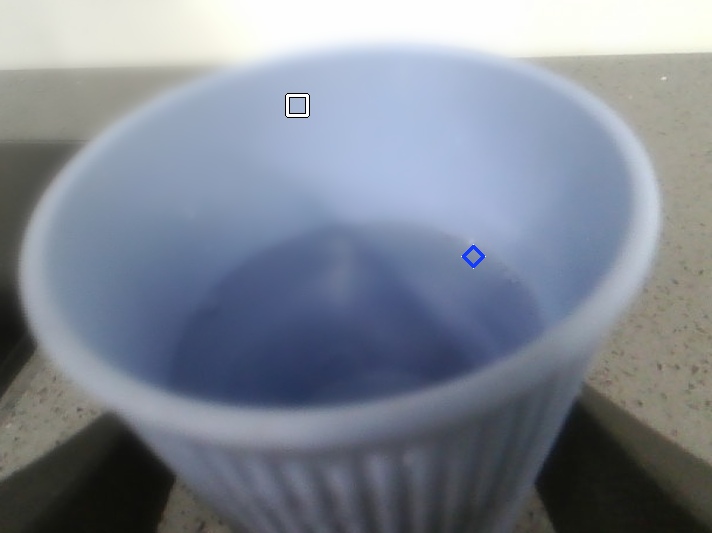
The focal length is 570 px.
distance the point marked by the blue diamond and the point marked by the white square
Approx. 48 mm.
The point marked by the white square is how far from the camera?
Approx. 113 mm.
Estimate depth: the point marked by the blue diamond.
Approx. 122 mm.
